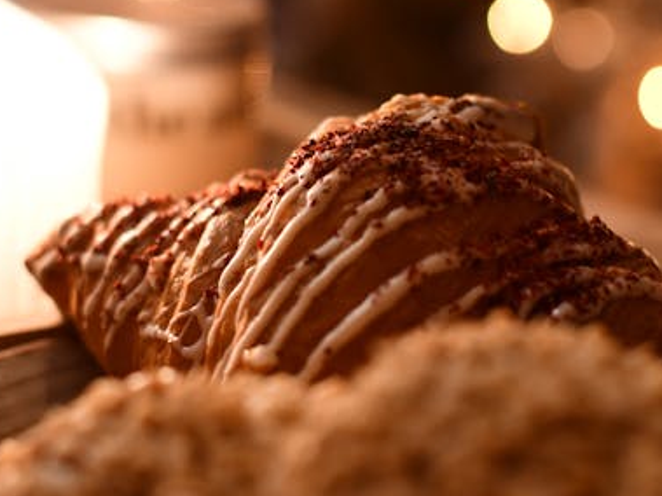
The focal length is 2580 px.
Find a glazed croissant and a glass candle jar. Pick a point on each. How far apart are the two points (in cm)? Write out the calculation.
Glazed croissant: at (358, 252), depth: about 57.5 cm
Glass candle jar: at (168, 72), depth: about 80.8 cm
Offset across the image: about 7.1 cm
Depth offset = 80.8 - 57.5 = 23.3 cm
Distance = sqrt(offset across the image^2 + depth offset^2) = sqrt(7.1^2 + 23.3^2) = 24.4 cm
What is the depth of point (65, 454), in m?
0.485
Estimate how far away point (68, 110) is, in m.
0.715
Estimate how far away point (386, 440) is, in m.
0.466
